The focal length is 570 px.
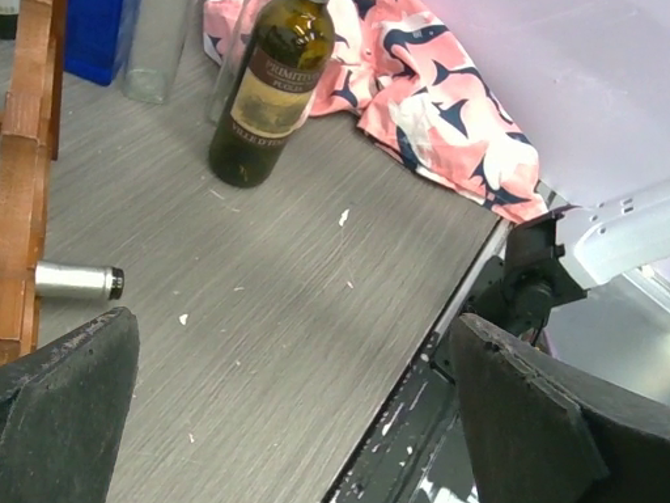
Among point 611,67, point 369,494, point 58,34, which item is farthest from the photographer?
point 611,67

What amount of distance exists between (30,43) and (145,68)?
12.87 inches

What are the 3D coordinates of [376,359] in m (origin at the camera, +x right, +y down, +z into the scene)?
(0.040, 0.108, 0.569)

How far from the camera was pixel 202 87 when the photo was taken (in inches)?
26.66

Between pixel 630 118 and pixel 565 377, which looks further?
pixel 630 118

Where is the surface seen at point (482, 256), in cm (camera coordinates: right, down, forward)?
(18.3, 0.6, 72.1)

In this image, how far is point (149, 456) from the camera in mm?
430

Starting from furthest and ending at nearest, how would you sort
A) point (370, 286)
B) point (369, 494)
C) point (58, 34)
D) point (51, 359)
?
point (370, 286) > point (369, 494) > point (58, 34) > point (51, 359)

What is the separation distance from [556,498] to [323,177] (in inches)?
23.85

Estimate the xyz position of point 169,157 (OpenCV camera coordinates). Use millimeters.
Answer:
(-178, -100, 596)

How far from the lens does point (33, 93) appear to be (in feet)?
0.850

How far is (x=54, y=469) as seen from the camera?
0.096 metres

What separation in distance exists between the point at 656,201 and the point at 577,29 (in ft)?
1.104

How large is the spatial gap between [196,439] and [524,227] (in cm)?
37.2

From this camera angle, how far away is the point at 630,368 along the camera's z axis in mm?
720

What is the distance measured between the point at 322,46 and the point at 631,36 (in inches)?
16.99

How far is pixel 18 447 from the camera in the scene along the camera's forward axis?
0.083 m

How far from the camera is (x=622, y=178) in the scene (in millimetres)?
799

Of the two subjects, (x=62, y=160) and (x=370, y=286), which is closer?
(x=62, y=160)

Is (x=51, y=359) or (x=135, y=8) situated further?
(x=135, y=8)

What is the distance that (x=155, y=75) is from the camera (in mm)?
597

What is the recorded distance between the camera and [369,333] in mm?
584

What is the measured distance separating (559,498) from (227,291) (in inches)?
18.61
